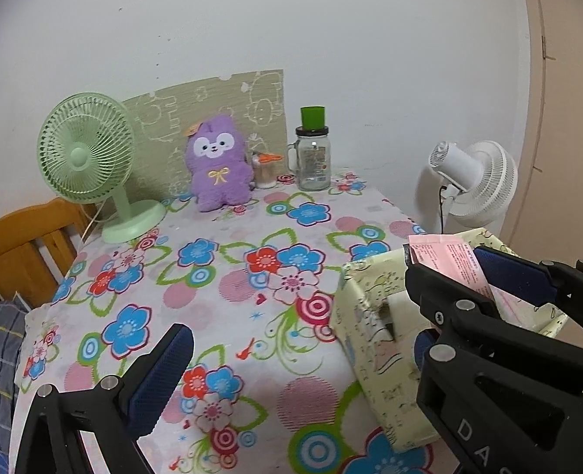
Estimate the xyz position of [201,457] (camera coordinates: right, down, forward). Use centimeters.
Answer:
(-8.4, 19.5, 16.9)

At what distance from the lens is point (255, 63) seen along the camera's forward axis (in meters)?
0.545

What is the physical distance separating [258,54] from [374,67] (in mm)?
311

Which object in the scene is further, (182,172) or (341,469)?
(182,172)

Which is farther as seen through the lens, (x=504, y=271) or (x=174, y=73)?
(x=174, y=73)

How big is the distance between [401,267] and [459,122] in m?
0.821

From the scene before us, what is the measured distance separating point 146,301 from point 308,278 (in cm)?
24.0

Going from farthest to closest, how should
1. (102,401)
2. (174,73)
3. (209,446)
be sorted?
(174,73) → (209,446) → (102,401)

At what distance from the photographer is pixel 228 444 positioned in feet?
0.597

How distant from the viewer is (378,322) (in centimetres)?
17.2

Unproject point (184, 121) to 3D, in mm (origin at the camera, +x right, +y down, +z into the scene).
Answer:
(-262, -284, 577)

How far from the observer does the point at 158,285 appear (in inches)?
14.65

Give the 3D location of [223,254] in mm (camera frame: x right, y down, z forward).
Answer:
(-110, 28, 421)

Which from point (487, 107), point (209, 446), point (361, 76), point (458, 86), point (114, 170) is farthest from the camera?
point (487, 107)

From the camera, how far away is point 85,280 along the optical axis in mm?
393

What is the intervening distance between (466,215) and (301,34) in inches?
26.29

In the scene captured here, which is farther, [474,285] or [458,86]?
[458,86]

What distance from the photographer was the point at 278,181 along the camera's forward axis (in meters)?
0.669

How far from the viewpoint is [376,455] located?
0.532ft

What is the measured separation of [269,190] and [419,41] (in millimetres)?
643

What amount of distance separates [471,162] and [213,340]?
30.32 inches

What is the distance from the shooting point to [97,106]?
325 mm

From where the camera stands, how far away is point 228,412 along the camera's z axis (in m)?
0.210
